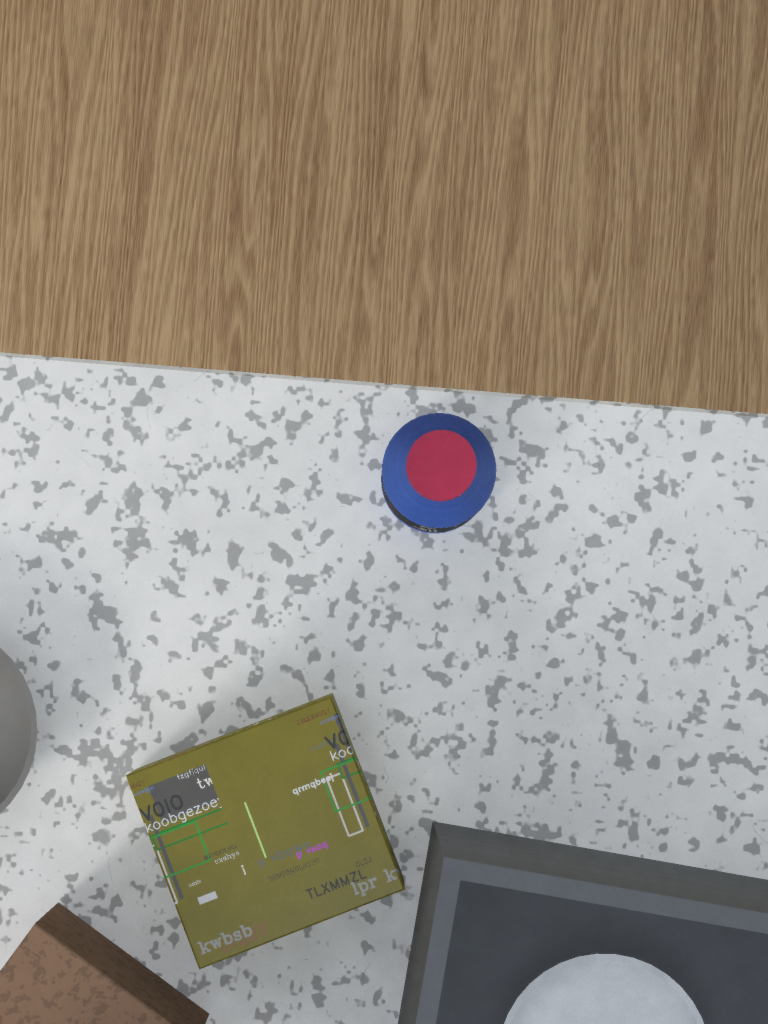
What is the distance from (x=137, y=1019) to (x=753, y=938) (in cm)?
29.2

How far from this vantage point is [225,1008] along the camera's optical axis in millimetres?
1102

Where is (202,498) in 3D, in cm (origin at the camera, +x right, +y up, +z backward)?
(-8.6, 0.6, -111.4)

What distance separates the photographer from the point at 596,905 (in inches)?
43.41

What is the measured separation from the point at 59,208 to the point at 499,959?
844 millimetres

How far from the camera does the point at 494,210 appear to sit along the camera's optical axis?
1761 mm

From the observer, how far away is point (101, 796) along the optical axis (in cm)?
110.7

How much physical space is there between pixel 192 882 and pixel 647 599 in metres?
0.252

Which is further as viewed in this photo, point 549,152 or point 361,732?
point 549,152

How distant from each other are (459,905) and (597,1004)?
0.079 meters

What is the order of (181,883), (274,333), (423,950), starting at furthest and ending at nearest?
(274,333), (181,883), (423,950)

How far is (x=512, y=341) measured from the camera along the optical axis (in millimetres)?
1757

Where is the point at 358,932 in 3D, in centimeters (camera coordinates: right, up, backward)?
(-1.2, -19.7, -110.4)

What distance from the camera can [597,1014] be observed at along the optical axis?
1.096m

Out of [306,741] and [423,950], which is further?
[306,741]

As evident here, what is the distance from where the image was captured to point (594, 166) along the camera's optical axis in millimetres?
1763

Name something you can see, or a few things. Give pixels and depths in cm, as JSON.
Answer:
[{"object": "bottle", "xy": [437, 473], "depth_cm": 100.5}]

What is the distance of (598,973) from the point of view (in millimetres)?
1089
